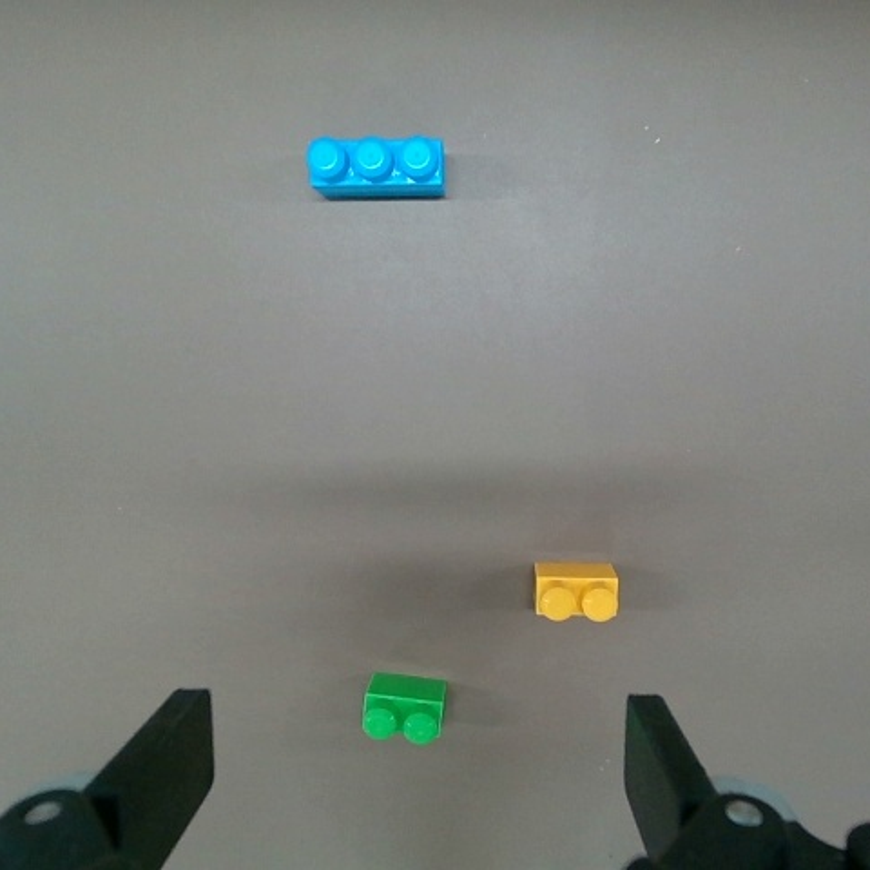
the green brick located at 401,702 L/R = left
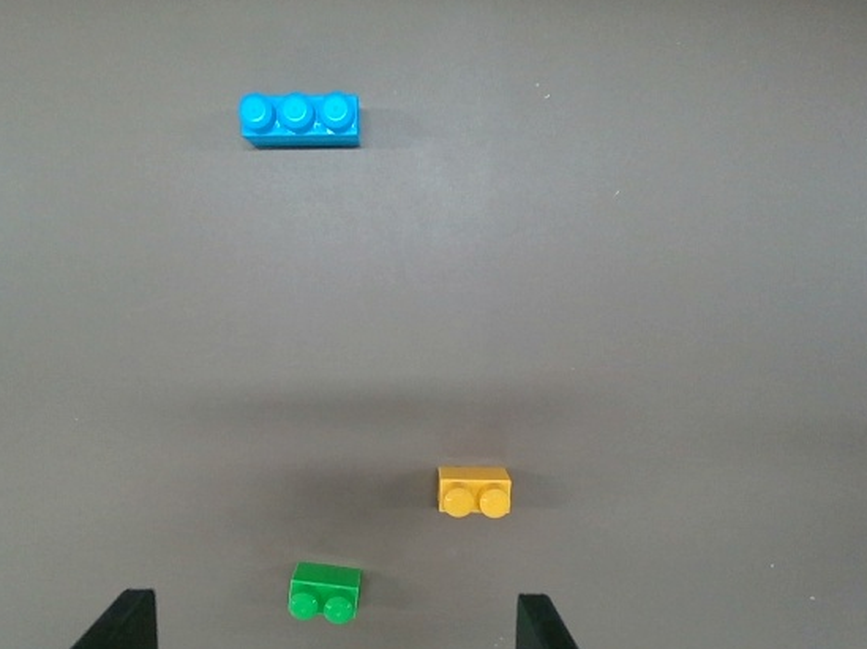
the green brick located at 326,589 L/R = left
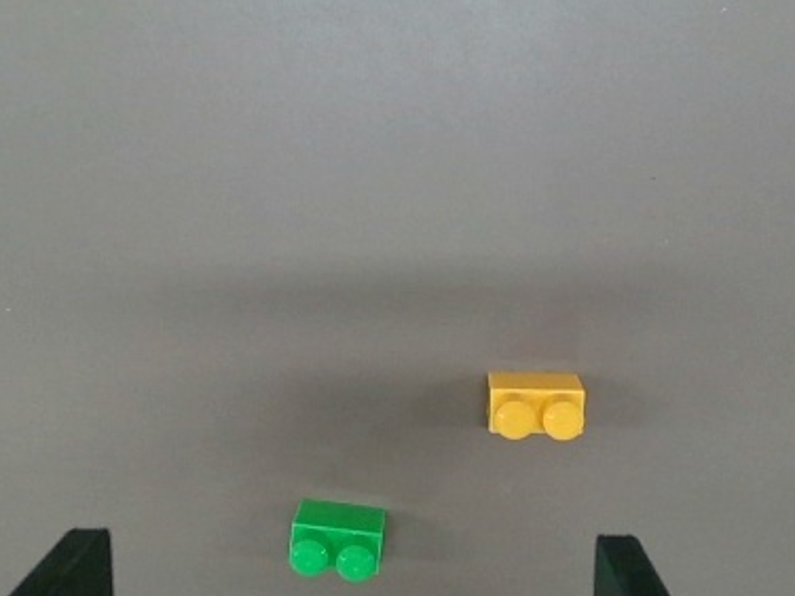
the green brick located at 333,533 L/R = left
